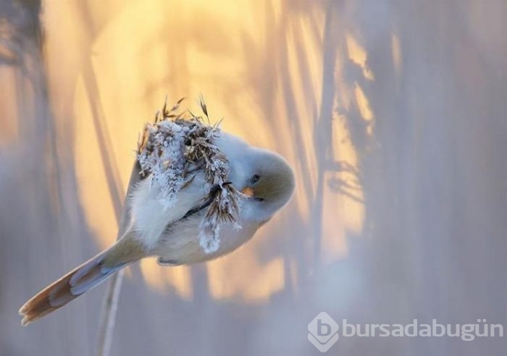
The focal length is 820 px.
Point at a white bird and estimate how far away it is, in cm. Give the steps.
Position in the image: (178, 223)
Opposite edges: (19, 312), (287, 164)
Size in pixels = sqrt((287 - 19)**2 + (312 - 164)**2) = 306 px
True size ~ 15.0 cm
Depth = focal length * true size / size in pixels = 820 * 15.0 / 306 = 40.2 cm
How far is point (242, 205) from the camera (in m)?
0.396
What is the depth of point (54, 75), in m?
0.430
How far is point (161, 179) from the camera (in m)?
0.381
